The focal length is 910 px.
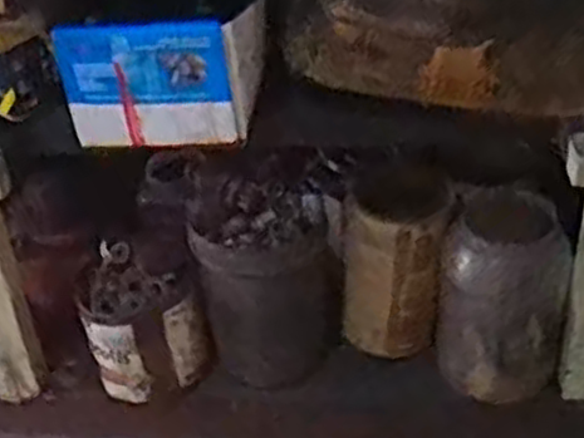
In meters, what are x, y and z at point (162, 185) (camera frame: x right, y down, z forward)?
(-0.174, -0.046, 1.219)

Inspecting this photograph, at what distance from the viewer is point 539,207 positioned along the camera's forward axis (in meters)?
1.022

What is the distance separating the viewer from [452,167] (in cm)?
117.3

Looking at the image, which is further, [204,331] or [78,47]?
[204,331]

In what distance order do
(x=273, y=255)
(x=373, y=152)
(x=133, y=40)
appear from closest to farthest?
(x=133, y=40), (x=273, y=255), (x=373, y=152)

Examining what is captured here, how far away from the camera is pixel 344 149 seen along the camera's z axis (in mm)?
1148

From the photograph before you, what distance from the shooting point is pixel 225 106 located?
3.099ft

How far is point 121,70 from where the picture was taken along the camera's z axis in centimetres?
93.8

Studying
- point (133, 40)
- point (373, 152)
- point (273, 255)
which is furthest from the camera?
point (373, 152)

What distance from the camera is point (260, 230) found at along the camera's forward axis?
104.9 cm

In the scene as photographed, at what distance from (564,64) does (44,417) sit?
0.779m

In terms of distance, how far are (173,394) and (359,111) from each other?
1.434 ft

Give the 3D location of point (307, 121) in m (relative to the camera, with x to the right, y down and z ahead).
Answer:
(0.019, -0.122, 1.144)

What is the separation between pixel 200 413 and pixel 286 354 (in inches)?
5.71

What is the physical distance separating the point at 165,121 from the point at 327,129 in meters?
0.256

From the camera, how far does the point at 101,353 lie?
1.114 m

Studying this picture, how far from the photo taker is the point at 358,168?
1.138 meters

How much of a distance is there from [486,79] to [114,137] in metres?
0.397

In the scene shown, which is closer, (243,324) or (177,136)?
(177,136)

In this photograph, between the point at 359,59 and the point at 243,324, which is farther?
the point at 243,324

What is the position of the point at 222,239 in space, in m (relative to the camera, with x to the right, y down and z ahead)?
(-0.081, 0.024, 1.067)

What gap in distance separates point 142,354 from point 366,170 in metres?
0.367

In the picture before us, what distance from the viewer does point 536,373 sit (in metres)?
1.091
